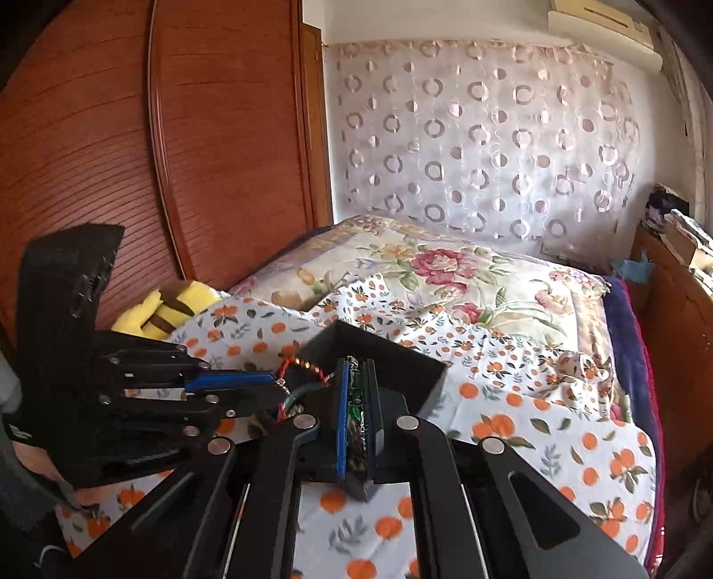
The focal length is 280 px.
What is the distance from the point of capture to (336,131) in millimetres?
1949

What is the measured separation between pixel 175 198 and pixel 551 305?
132.6cm

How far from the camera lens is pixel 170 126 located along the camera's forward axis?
588mm

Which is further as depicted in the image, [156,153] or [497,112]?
[497,112]

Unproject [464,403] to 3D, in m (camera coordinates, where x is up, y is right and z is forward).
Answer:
(-0.104, 0.111, 0.250)

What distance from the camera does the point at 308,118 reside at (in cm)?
108.9

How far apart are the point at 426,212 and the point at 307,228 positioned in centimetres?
105.2

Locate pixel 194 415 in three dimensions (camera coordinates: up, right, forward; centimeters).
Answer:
(-5.5, -7.6, 10.6)

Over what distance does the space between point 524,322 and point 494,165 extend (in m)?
1.330

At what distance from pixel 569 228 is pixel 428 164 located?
1.129 m

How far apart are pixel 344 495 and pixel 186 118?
1034mm

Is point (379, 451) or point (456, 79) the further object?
point (456, 79)

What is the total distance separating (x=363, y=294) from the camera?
865 mm

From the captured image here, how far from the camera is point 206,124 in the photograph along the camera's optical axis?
69.7cm

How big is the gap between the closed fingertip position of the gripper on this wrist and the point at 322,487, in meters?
0.137

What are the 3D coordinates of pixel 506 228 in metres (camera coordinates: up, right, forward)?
(0.516, 1.086, 1.712)

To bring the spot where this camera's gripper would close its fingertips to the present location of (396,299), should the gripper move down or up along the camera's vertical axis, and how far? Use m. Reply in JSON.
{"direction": "up", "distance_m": 0.040}

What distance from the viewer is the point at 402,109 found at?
1619 millimetres

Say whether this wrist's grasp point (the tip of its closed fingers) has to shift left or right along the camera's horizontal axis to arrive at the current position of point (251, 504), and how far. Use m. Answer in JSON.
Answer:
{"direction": "left", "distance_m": 0.024}

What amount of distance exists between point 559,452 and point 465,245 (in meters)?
1.142

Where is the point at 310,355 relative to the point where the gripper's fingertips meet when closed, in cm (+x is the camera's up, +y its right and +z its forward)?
(-1.8, -4.5, 13.5)

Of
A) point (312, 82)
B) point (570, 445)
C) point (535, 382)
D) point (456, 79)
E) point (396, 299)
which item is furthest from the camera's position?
point (312, 82)

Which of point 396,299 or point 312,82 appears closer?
point 396,299

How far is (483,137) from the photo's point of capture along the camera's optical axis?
1.460 m

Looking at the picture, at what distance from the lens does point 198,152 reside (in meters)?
0.721

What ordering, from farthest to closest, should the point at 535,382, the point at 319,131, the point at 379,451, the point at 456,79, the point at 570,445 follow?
the point at 319,131 > the point at 456,79 > the point at 535,382 > the point at 570,445 > the point at 379,451

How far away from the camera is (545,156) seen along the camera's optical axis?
4.240 feet
